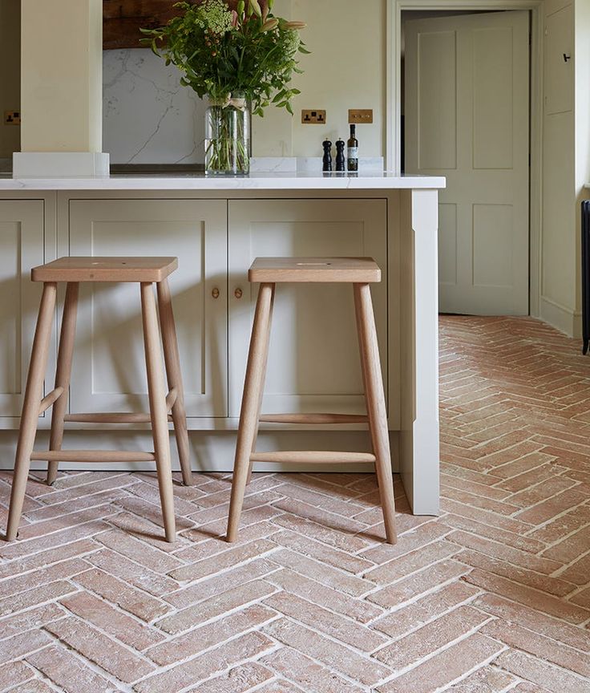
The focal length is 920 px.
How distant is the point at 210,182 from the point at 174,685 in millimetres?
1384

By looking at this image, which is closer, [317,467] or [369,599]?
[369,599]

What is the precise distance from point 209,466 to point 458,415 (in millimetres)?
1331

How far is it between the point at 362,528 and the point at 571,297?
3867 millimetres

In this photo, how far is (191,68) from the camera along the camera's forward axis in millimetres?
2975

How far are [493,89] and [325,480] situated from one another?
475 centimetres

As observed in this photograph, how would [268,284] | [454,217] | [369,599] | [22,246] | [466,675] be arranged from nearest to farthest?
1. [466,675]
2. [369,599]
3. [268,284]
4. [22,246]
5. [454,217]

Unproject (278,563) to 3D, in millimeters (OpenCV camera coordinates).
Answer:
(-42, 551, 2328)

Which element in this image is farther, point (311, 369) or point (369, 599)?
point (311, 369)

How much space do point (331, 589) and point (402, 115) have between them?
18.8 feet

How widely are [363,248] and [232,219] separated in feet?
1.41

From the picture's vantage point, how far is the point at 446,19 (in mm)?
6930

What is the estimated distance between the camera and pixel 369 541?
248 cm

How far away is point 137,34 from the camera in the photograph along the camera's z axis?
5.65 meters

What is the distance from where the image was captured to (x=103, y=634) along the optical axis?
1950 mm

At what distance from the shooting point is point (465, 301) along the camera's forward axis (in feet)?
23.5

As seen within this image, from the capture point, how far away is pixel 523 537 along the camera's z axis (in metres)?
2.52

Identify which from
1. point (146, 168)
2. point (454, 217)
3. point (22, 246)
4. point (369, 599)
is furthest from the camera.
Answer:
point (454, 217)

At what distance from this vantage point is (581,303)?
5.90 meters

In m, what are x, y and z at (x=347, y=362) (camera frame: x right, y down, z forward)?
(0.17, 0.05, 2.98)

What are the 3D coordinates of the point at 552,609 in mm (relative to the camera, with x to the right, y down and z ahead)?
(584, 595, 2074)

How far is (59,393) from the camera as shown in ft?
9.23

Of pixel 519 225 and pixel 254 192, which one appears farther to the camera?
pixel 519 225
